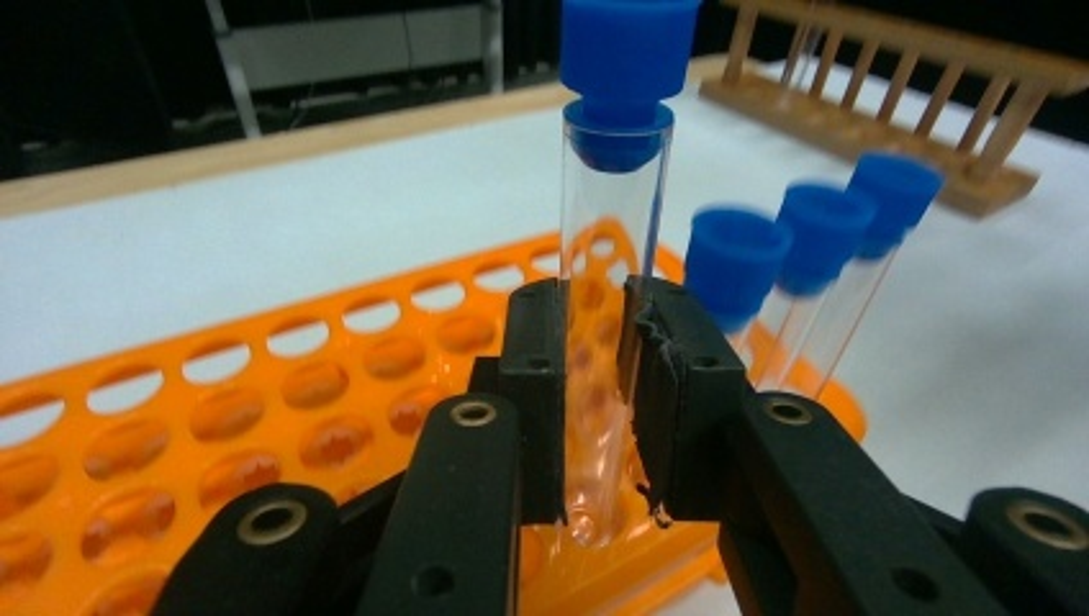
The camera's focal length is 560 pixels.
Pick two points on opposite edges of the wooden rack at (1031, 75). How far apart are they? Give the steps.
True span ≈ 21.5 cm
Edges: (729, 63), (1018, 135)
Span in pixels = √((1018 - 729)² + (135 - 63)²) = 298 px
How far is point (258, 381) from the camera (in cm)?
15.4
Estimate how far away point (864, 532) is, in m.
0.052
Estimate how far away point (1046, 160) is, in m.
0.414
